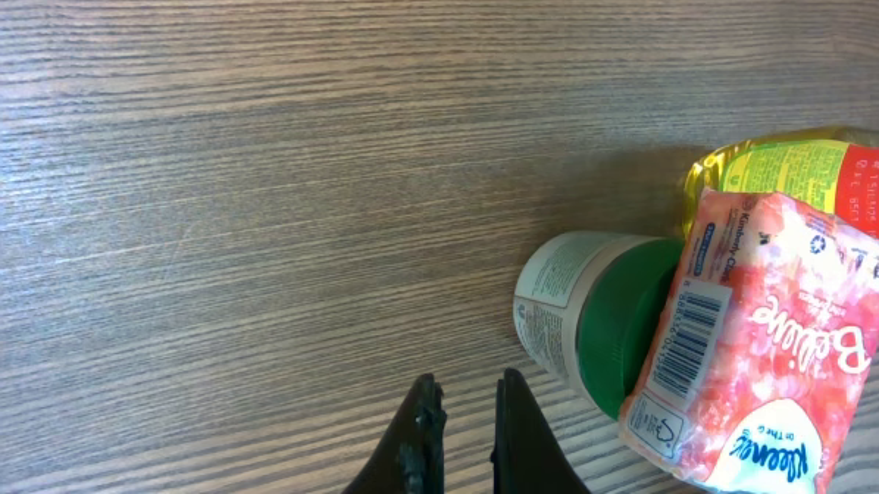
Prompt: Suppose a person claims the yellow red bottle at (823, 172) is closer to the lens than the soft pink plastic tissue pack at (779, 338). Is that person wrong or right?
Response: Wrong

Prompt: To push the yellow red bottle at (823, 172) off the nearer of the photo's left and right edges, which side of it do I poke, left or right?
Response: Left

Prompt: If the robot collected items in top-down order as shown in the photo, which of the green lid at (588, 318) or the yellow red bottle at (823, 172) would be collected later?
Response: The green lid

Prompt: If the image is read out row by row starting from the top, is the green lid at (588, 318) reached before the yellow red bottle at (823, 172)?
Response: No

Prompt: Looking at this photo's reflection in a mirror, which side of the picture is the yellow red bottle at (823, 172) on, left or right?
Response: Left

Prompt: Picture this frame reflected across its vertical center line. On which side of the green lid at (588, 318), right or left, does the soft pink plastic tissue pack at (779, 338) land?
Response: Left

